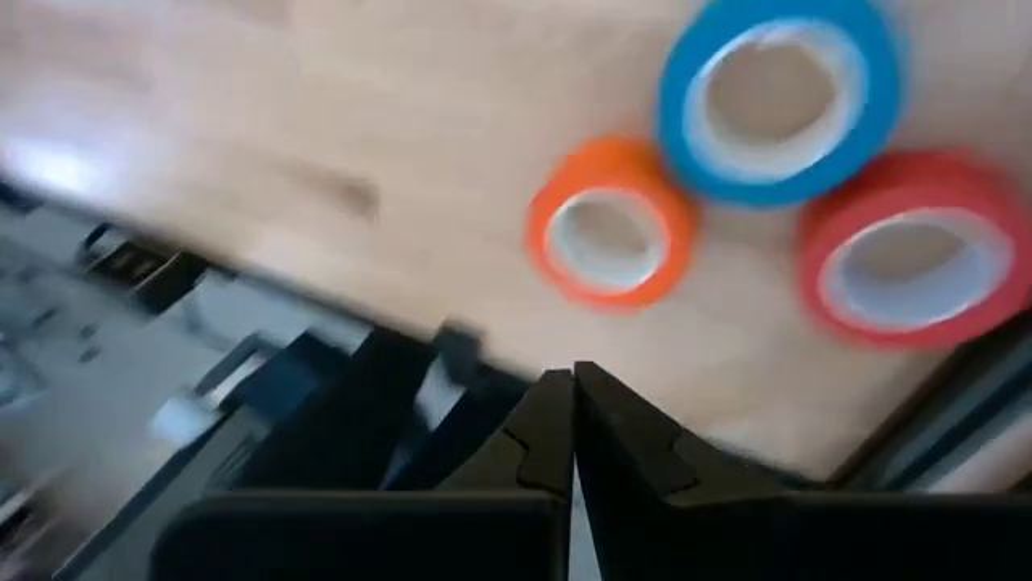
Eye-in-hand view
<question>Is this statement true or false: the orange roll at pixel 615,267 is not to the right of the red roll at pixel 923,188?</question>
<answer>true</answer>
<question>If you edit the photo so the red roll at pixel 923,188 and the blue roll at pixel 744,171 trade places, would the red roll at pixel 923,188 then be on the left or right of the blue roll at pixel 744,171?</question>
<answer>left</answer>
